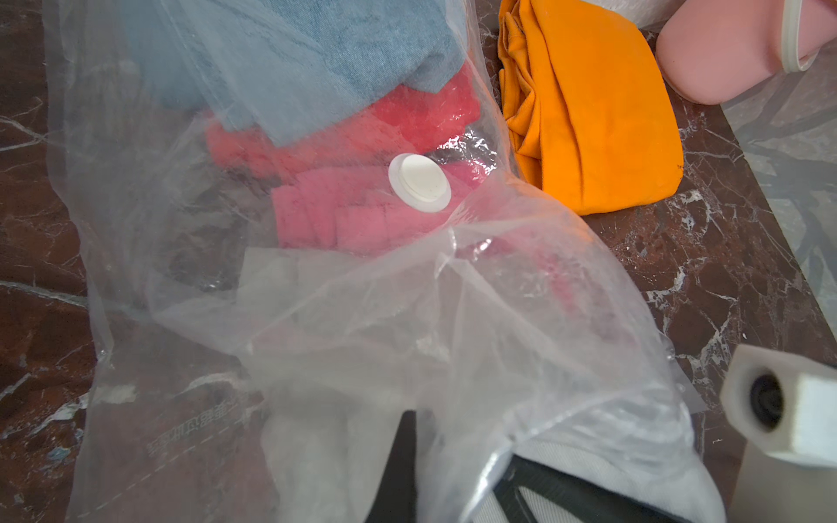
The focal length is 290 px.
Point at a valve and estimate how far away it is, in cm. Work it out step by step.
Pixel: (418, 181)
Endpoints: (391, 161), (448, 203)
Size in pixels = √((448 - 391)² + (203 - 161)²) = 71 px
True size ≈ 5.5 cm
Distance from the camera = focal length · true size / size in pixels = 290 · 5.5 / 71 = 22.5 cm
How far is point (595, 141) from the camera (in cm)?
36.0
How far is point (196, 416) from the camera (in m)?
0.21
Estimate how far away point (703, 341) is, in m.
0.37
